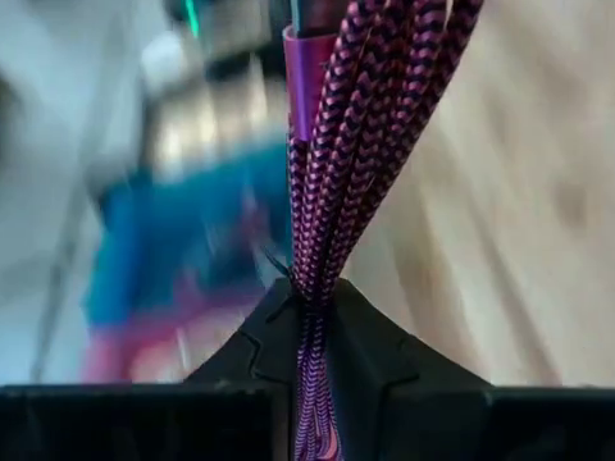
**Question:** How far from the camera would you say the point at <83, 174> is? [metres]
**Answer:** The camera is 2.441 metres from the point at <83, 174>.

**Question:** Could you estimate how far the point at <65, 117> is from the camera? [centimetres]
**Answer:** Approximately 286.4 centimetres.

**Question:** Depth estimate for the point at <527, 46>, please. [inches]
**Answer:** It's roughly 18.4 inches from the lens.

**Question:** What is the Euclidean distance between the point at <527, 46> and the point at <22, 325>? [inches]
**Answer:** Best guess: 92.3 inches.

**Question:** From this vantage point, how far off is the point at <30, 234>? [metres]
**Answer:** Estimated at 2.338 metres.

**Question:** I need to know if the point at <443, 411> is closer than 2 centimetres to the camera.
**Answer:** no

